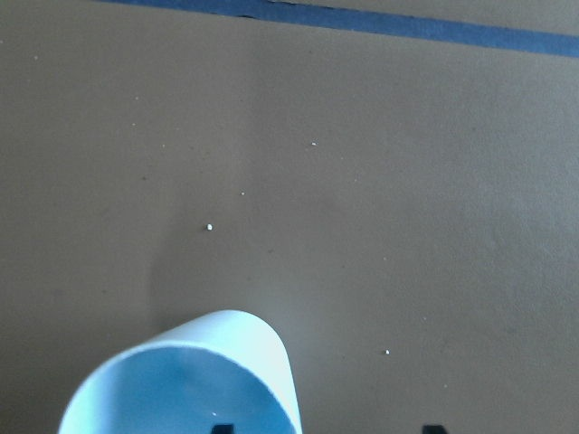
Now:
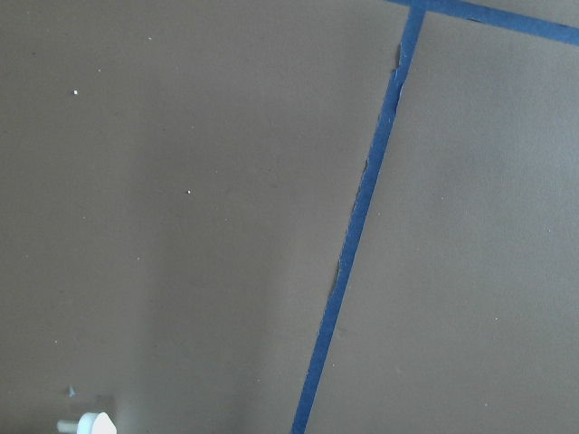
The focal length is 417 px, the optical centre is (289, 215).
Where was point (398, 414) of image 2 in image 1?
out of view
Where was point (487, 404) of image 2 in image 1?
out of view
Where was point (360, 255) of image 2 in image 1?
out of view
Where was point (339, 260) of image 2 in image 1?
out of view
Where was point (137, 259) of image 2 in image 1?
out of view
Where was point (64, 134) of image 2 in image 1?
[194, 287]
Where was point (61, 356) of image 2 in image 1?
out of view
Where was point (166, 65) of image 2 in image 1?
[336, 180]
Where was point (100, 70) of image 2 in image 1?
[243, 196]
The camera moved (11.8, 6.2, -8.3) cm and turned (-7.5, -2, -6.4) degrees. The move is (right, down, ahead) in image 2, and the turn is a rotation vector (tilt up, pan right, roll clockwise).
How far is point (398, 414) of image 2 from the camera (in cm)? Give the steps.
Match in image 1: out of view, so can't triangulate
Estimated depth: about 30.1 cm
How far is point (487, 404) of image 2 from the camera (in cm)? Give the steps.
Match in image 1: out of view, so can't triangulate
Estimated depth: about 29.4 cm
